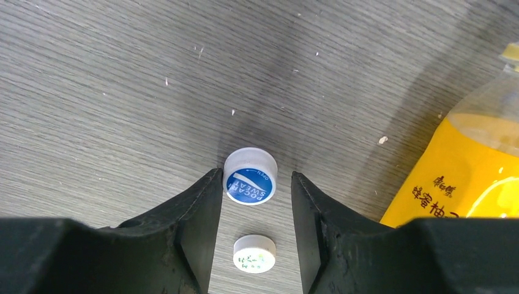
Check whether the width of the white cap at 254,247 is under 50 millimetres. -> yes
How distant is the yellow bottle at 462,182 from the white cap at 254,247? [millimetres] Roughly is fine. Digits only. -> 124
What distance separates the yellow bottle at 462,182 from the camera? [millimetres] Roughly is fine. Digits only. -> 103
